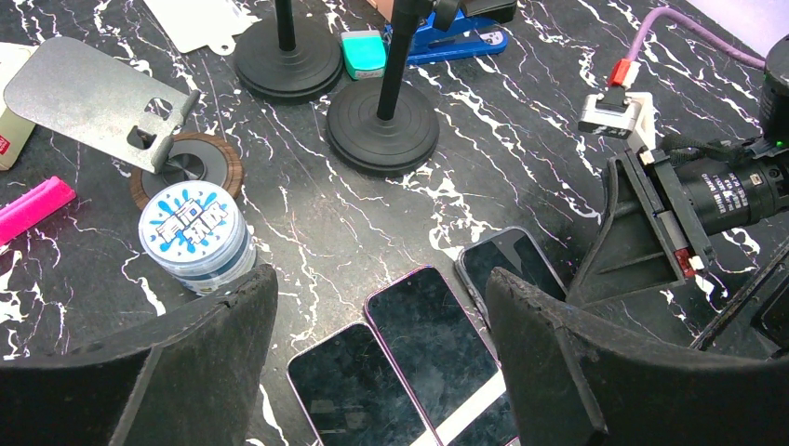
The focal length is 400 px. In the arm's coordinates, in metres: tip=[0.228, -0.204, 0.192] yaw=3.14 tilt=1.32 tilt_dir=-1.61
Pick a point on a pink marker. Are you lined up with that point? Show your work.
Pink marker: at (53, 194)
Going straight down, the gripper lands at: (354, 345)
Error right in the image ≈ -0.246 m
Error up in the image ≈ 0.111 m
Image right, in the arm's axes = (cos(yaw), sin(yaw)) = (cos(3.14), sin(3.14)) = (-1.000, 0.002)
Image up, in the arm's axes = (-sin(yaw), cos(yaw)) = (-0.002, -1.000)
Move = error right × image right + error up × image up = -0.246 × (-1.000, 0.002) + 0.111 × (-0.002, -1.000) = (0.246, -0.111) m
Target = tip + move = (0.228, -0.204) + (0.246, -0.111) = (0.474, -0.315) m
Length of the move = √(0.246² + (-0.111)²) = 0.270 m
Lined up (within 0.02 m)? 0.270 ≥ 0.02, so no
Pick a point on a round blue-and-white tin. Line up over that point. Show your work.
Round blue-and-white tin: at (195, 237)
Going straight down, the gripper lands at: (354, 345)
Error right in the image ≈ -0.110 m
Error up in the image ≈ 0.059 m
Image right, in the arm's axes = (cos(yaw), sin(yaw)) = (cos(3.14), sin(3.14)) = (-1.000, 0.002)
Image up, in the arm's axes = (-sin(yaw), cos(yaw)) = (-0.002, -1.000)
Move = error right × image right + error up × image up = -0.110 × (-1.000, 0.002) + 0.059 × (-0.002, -1.000) = (0.110, -0.059) m
Target = tip + move = (0.228, -0.204) + (0.110, -0.059) = (0.338, -0.263) m
Length of the move = √(0.110² + (-0.059)²) = 0.125 m
Already lined up (within 0.02 m)? 0.125 ≥ 0.02, so no
